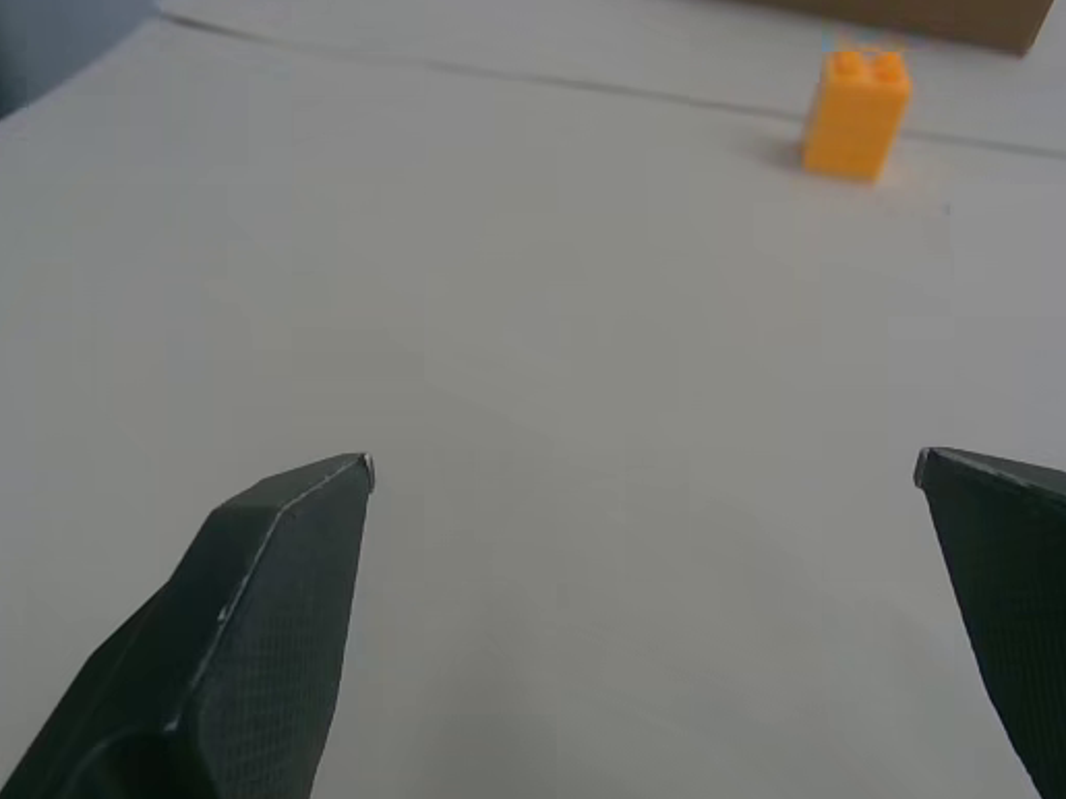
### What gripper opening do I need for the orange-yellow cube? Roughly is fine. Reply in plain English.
The width across the orange-yellow cube works out to 3 cm.

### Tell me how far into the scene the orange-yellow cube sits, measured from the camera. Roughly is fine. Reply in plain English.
From where the picture was taken, the orange-yellow cube is about 31 cm away.

